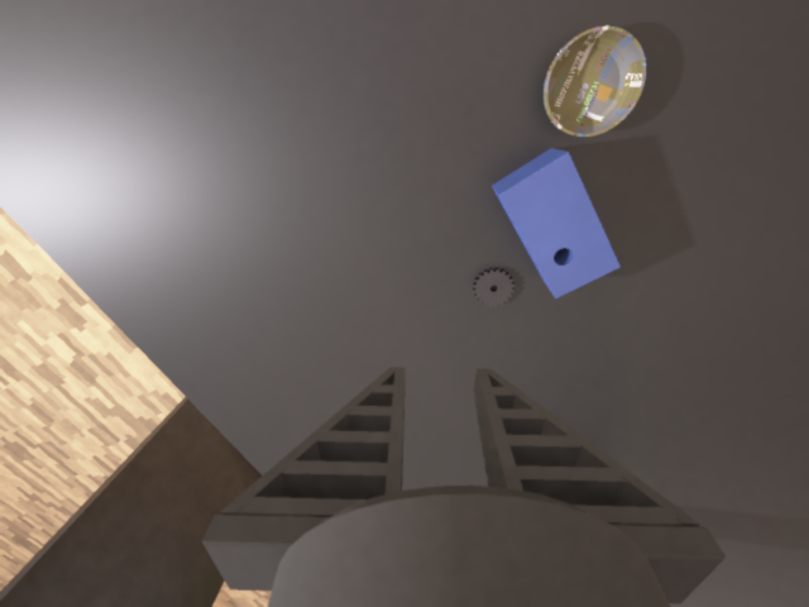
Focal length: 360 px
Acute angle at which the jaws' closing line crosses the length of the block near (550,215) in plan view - 56°
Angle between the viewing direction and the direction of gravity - 27°
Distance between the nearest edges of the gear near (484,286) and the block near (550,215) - 1 inch
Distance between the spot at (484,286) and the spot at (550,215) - 4 inches
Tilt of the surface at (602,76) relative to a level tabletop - 0°
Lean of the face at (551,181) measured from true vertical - 90°
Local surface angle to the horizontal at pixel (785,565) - 0°
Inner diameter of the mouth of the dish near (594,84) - 3 inches
